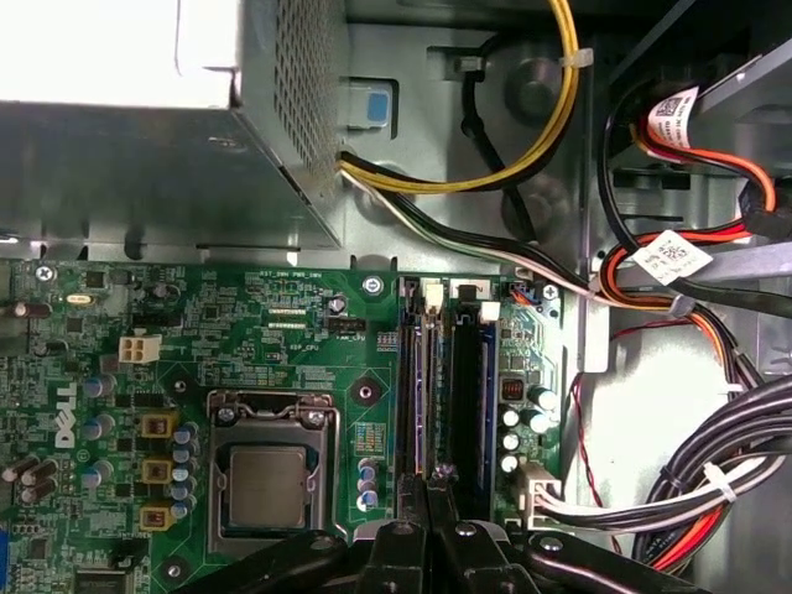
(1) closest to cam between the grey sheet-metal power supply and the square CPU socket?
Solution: The grey sheet-metal power supply
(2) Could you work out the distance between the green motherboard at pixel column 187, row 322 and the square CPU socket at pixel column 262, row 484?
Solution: 7.2 centimetres
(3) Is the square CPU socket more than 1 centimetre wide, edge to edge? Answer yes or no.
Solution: Yes
